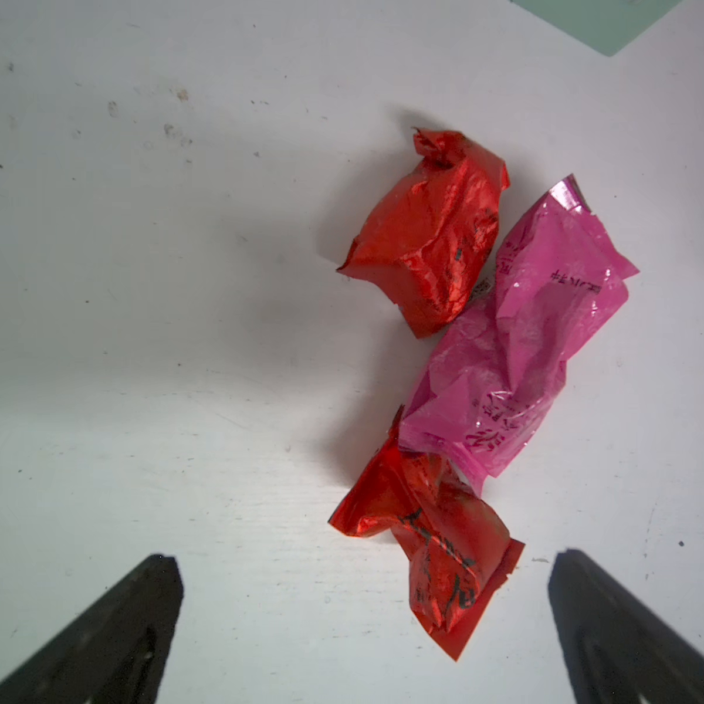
how much further does the gripper need to advance to be level with the pink tea bag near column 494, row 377
(in meters) -> roughly 0.072 m
how much further does the gripper need to advance to be level with the red packet near column 423, row 243
(in meters) -> roughly 0.092 m
How far should the hand move laterally to line up with the pink tea bag? (in meters) -> 0.049 m right
In which lateral direction, left or right, does the red packet near column 423, row 243 sit relative to the gripper? -> right
up or down in the picture so the gripper points at the red packet near column 423, row 243 -> up
